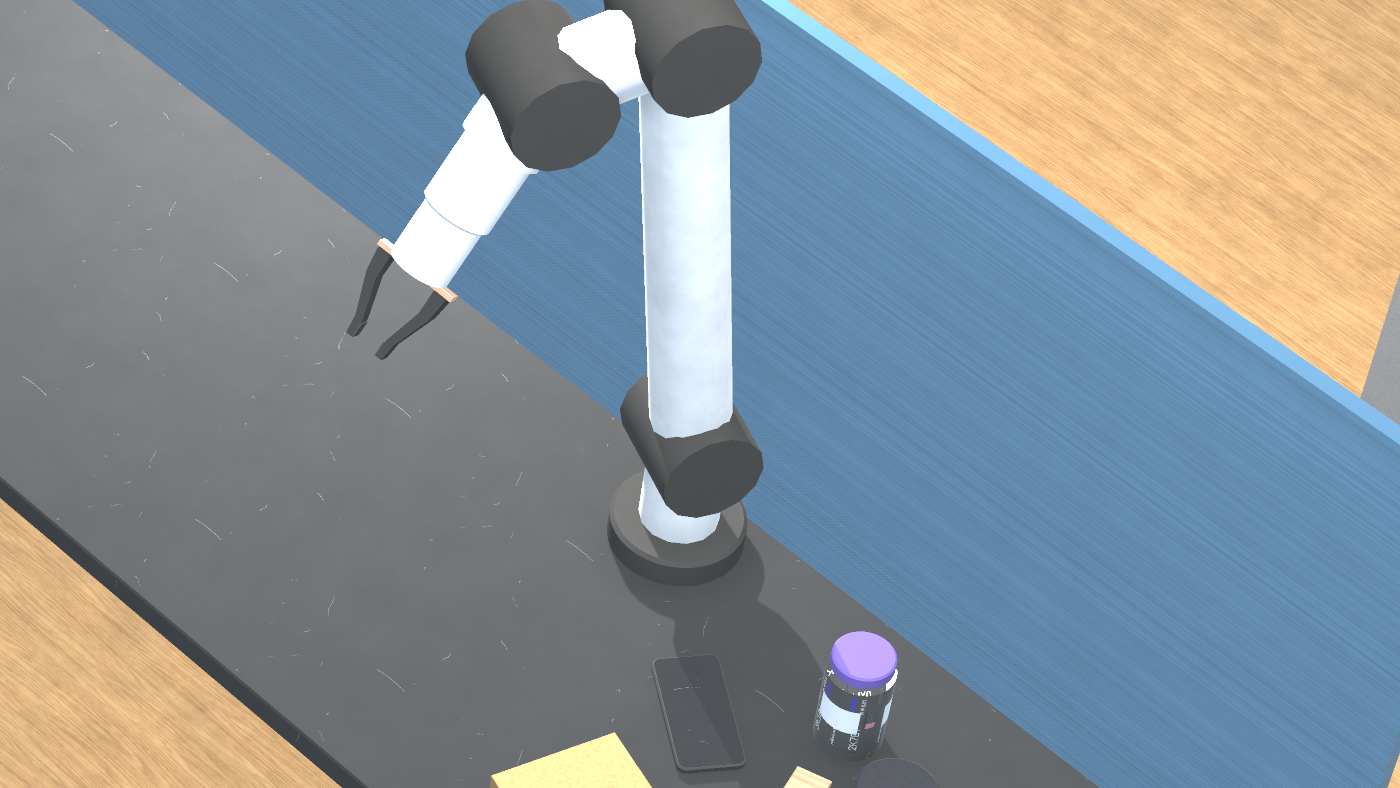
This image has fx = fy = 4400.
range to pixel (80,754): 5.35 m
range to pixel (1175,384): 4.18 m
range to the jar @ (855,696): 4.17 m
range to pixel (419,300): 4.62 m
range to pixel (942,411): 4.45 m
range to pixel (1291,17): 6.61 m
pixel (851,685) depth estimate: 4.16 m
